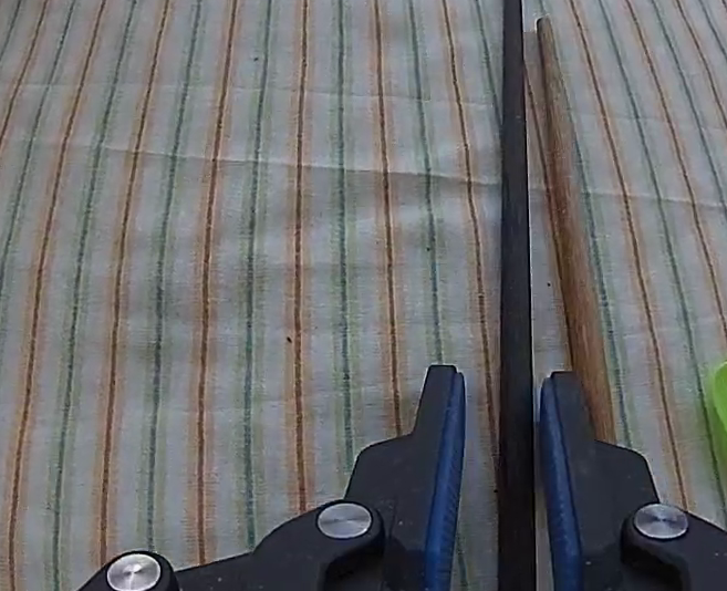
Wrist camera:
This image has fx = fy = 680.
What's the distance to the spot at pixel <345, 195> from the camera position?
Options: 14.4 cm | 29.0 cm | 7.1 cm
14.4 cm
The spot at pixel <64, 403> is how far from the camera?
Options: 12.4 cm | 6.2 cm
12.4 cm
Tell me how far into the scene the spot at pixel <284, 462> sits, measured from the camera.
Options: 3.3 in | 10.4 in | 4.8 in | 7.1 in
4.8 in
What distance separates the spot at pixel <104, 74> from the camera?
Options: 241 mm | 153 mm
153 mm
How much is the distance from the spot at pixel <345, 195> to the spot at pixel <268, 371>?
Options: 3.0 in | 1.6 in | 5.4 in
1.6 in
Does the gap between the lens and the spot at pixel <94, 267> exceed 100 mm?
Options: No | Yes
Yes
